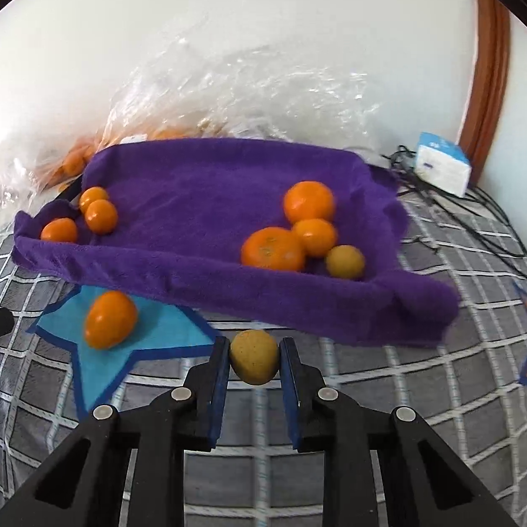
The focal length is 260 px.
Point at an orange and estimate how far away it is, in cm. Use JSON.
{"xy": [273, 248], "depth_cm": 15.9}
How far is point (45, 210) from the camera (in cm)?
19.8
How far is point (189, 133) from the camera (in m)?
0.33
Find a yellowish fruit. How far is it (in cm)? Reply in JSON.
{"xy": [254, 354], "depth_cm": 10.2}
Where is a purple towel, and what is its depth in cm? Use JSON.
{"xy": [189, 201], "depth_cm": 24.3}
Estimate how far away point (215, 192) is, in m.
0.25
